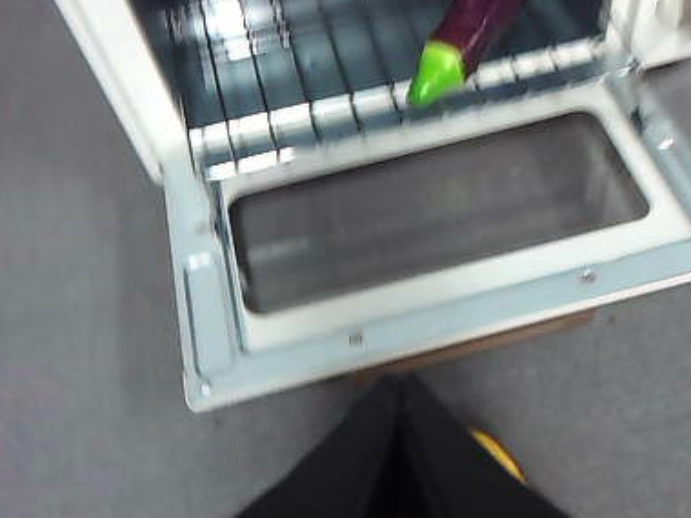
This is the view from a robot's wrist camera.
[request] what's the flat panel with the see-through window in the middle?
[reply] It's the open door of the oven.
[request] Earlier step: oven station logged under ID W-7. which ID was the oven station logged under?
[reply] W-7
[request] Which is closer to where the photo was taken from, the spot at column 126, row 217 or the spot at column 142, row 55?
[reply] The spot at column 142, row 55
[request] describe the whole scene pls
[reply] A small white toaster oven sits on a grey surface with its windowed door folded open. A purple item with a bright green end is on the wire rack inside. The dark gripper is at the bottom of the view, with part of something yellow beside it.
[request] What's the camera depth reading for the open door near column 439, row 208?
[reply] 19.6 inches
